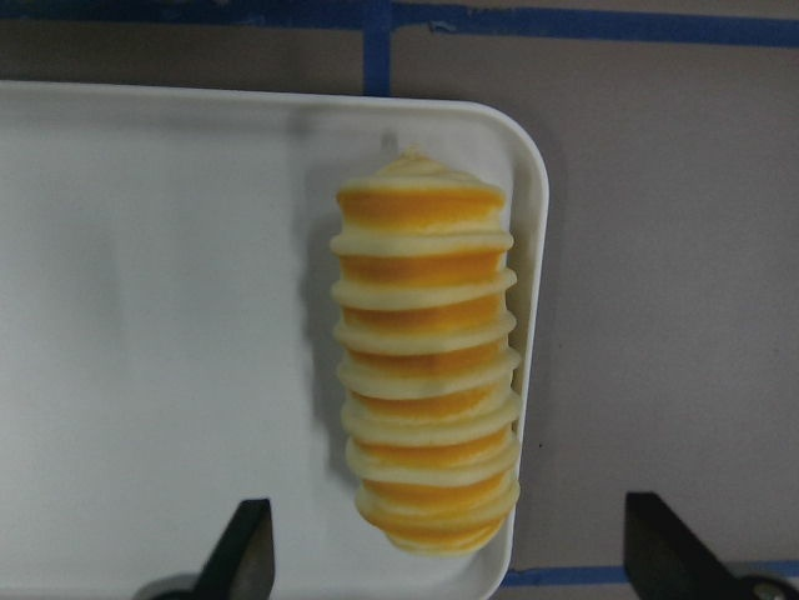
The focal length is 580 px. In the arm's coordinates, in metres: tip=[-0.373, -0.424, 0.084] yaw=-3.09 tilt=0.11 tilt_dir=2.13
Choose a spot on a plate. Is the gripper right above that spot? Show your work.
Plate: pixel (170, 390)
Where the gripper would land: (430, 446)
Error right in the picture: about -0.102 m
Error up in the picture: about 0.006 m
Picture right, in the arm's axes = (cos(yaw), sin(yaw)) = (cos(-3.09), sin(-3.09)) = (-0.999, -0.052)
Picture up, in the arm's axes = (-sin(yaw), cos(yaw)) = (0.052, -0.999)
Move = error right * picture right + error up * picture up = -0.102 * (-0.999, -0.052) + 0.006 * (0.052, -0.999) = (0.102, -0.001) m
Goal = tip + move = (-0.373, -0.424) + (0.102, -0.001) = (-0.271, -0.425) m
Distance to move = sqrt(0.102^2 + (-0.001)^2) = 0.102 m
Lined up (within 0.02 m)? 0.102 >= 0.02, so no
